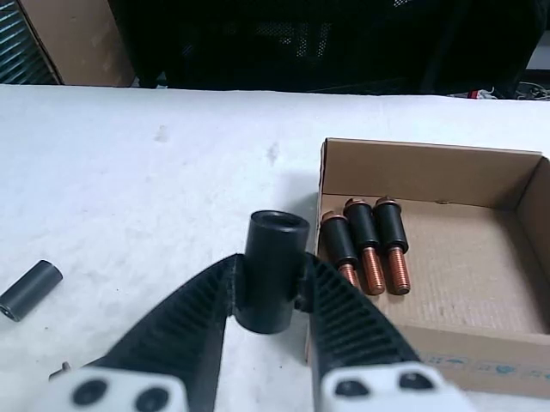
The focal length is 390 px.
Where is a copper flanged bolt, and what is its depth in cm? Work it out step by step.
Pixel: (357, 210)
Endpoints: (358, 248), (379, 241)
Size in the image = √((379 − 358)² + (248 − 241)²) = 22 px
True size ≈ 1.4 cm
Distance = focal length × true size ÷ size in the image = 390 × 1.4 ÷ 22 = 24.8 cm
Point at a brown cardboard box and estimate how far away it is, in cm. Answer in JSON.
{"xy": [77, 34], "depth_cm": 98.4}
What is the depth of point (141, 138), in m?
0.364
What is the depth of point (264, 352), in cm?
20.7
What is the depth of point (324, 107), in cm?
40.9
